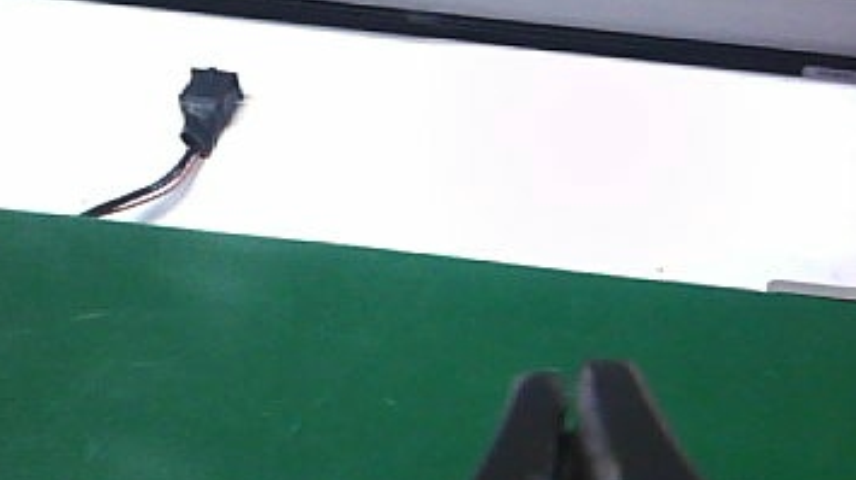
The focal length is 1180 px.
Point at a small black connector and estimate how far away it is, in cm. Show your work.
Location: (210, 100)
Edge pixels: (186, 140), (224, 72)
Size in pixels = √((224 - 186)² + (140 - 72)²) = 78 px
True size ≈ 3.3 cm
Depth = focal length · true size / size in pixels = 1180 · 3.3 / 78 = 49.9 cm
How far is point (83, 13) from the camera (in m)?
0.543
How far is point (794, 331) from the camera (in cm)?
35.1
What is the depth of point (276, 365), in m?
0.340
